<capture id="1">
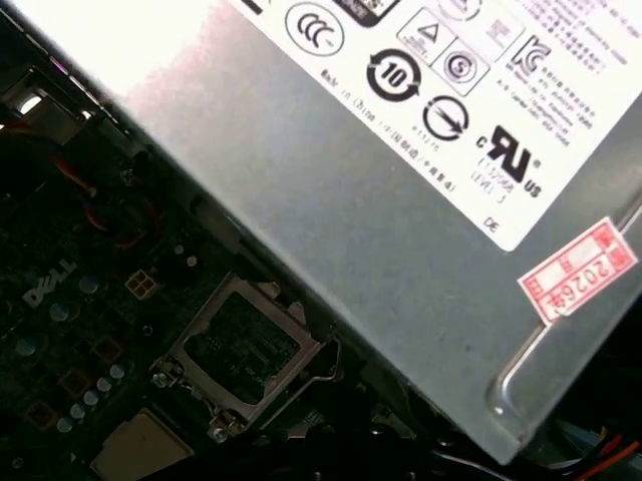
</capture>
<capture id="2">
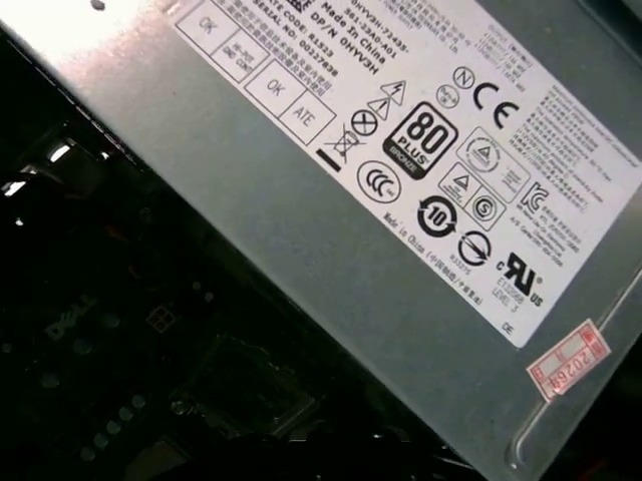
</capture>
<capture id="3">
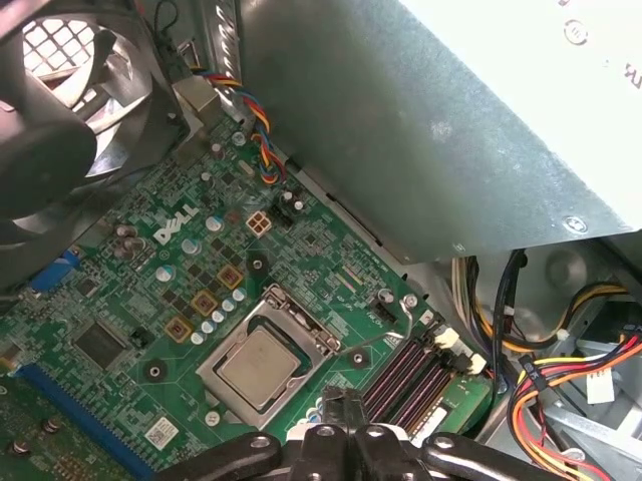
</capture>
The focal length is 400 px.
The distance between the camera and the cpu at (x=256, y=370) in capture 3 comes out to 20 centimeters.
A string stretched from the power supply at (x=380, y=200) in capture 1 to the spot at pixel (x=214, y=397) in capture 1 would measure 16 centimeters.
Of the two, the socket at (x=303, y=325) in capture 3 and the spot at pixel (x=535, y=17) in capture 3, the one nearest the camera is the spot at pixel (x=535, y=17) in capture 3.
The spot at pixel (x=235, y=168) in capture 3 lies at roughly 22 centimeters from the camera.
